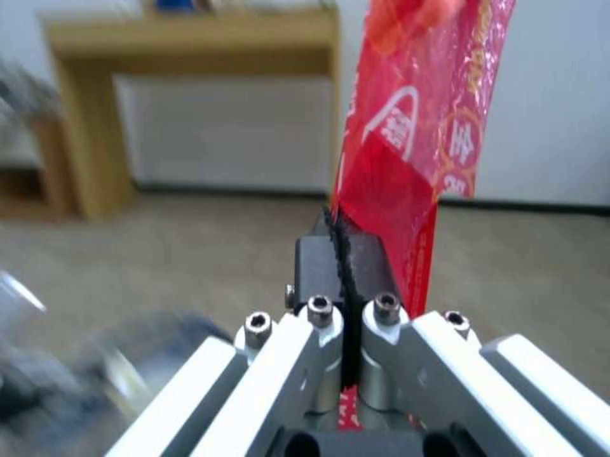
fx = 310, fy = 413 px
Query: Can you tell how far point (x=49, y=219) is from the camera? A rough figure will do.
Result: 1.7 meters.
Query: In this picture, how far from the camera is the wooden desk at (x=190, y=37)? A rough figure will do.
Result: 1.4 meters.
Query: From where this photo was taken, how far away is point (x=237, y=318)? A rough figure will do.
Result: 1.1 meters.
